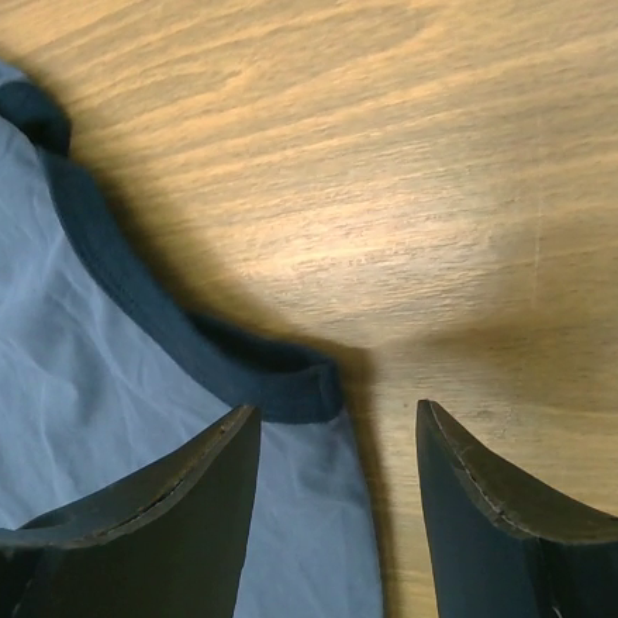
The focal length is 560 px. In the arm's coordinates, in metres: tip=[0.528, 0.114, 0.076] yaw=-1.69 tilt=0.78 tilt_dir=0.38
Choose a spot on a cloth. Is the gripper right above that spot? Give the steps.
Cloth: pixel (58, 373)
Where the gripper would land: (391, 378)
Offset right in the picture ~ -0.153 m
Offset up in the picture ~ -0.012 m
Picture right, in the arm's axes = (cos(yaw), sin(yaw)) = (cos(-1.69), sin(-1.69)) = (-0.119, -0.993)
Picture up, in the arm's axes = (-sin(yaw), cos(yaw)) = (0.993, -0.119)
Move = offset right * picture right + offset up * picture up = -0.153 * (-0.119, -0.993) + (-0.012) * (0.993, -0.119) = (0.006, 0.153) m
Goal = tip + move = (0.528, 0.114) + (0.006, 0.153) = (0.534, 0.267) m
Distance to move = sqrt(0.006**2 + 0.153**2) = 0.153 m
Lined up (within 0.02 m)? 0.153 >= 0.02, so no
